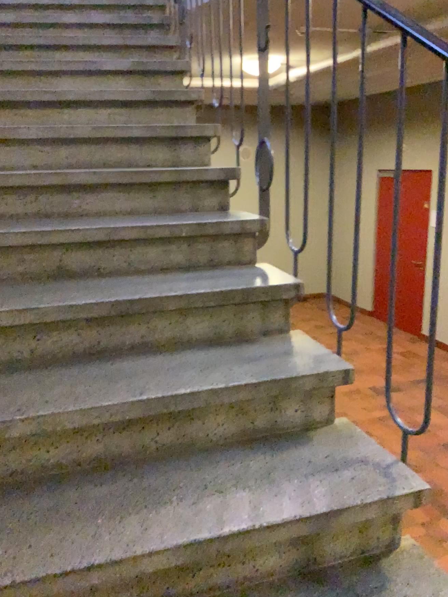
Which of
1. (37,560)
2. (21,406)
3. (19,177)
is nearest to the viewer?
(37,560)

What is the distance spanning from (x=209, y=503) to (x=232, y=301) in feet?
2.10

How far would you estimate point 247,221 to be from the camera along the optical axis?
6.15 ft

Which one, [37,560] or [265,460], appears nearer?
[37,560]

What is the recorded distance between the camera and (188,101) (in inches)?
96.7

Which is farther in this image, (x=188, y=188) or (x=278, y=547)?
(x=188, y=188)

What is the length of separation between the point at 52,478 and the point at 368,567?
727 millimetres

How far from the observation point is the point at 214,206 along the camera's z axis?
6.85ft

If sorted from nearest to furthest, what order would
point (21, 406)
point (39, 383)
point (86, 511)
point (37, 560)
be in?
point (37, 560), point (86, 511), point (21, 406), point (39, 383)

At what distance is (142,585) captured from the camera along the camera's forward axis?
3.53 ft

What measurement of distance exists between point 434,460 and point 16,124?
12.5 ft

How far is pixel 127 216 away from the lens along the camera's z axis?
201 centimetres

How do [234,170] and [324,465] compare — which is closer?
[324,465]

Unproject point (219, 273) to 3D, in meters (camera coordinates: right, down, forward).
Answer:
(-0.02, -0.08, 1.80)

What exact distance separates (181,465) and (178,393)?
169mm

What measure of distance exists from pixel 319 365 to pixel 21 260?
3.23ft

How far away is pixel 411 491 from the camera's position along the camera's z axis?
3.89 feet

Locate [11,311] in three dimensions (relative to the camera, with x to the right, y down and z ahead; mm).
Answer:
(-560, 34, 1451)

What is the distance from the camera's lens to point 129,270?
1828 millimetres

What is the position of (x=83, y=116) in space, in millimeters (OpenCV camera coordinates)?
(-600, -778, 2344)

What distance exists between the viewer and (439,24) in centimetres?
377

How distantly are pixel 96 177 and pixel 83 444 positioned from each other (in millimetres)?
1077

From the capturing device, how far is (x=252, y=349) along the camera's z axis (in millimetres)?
1557
